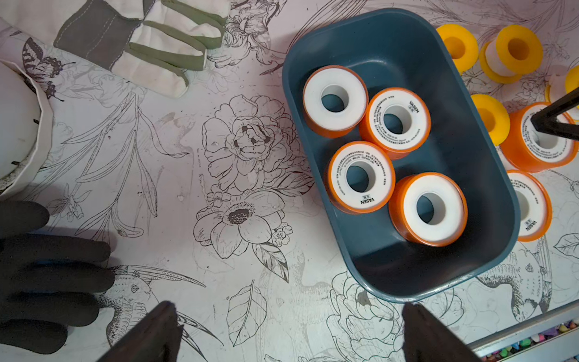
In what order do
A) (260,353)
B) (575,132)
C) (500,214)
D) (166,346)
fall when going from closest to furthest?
(166,346)
(575,132)
(500,214)
(260,353)

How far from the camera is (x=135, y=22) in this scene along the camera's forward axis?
315 millimetres

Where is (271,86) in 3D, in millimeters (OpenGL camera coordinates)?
(-22, 107, -315)

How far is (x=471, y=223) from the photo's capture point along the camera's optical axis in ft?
0.902

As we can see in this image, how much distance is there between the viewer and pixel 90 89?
12.21 inches

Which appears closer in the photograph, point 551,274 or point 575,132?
point 575,132

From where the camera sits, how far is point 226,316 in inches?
10.98

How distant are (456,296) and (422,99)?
0.205m

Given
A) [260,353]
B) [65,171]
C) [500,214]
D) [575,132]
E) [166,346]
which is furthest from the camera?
[65,171]

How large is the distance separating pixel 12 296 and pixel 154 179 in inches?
6.06

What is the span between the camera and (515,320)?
0.283 meters

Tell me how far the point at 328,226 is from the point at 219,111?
0.176 metres

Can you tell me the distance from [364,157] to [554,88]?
26.4 cm

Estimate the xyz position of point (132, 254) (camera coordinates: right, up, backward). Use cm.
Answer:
(-16.6, -7.2, -28.6)

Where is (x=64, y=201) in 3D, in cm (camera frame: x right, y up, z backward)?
(-24.4, -2.0, -29.2)

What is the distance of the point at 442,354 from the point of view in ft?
0.242

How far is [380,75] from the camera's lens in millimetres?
318

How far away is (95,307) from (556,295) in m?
0.477

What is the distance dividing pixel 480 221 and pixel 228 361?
0.284 metres

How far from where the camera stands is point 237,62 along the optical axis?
319mm

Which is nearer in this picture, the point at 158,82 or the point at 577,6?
the point at 158,82

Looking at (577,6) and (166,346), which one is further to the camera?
(577,6)

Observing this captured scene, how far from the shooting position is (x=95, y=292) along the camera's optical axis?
0.279 meters
